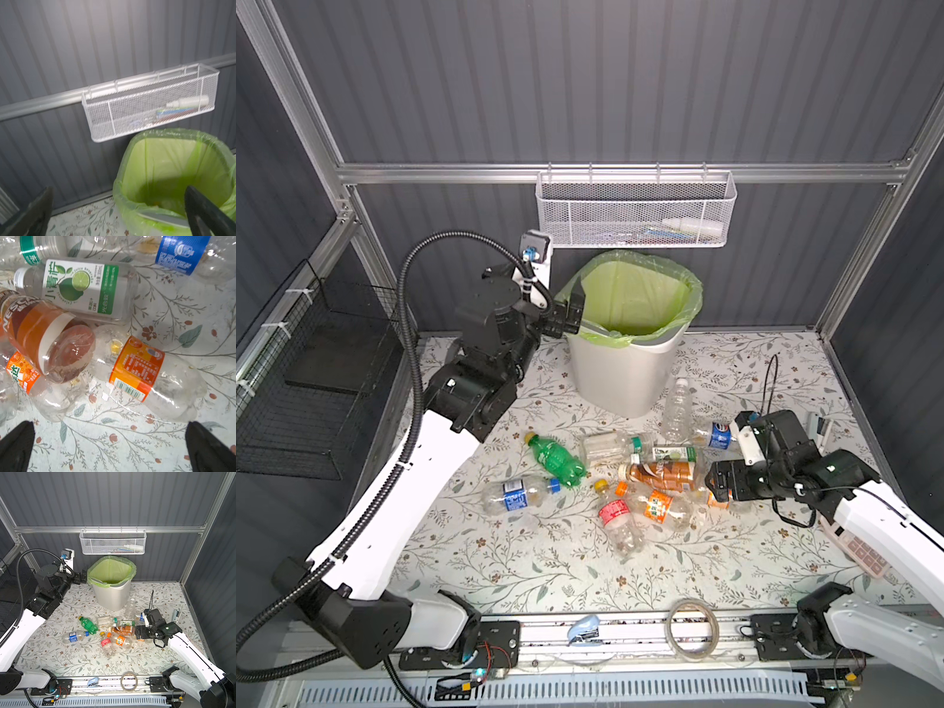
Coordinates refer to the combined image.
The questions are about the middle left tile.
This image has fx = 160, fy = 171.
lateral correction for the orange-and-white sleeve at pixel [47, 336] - Left: 0.051 m.
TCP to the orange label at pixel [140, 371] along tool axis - 0.065 m.
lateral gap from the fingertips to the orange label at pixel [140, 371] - Right: 0.030 m.
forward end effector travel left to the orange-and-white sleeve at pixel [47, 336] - 0.062 m.
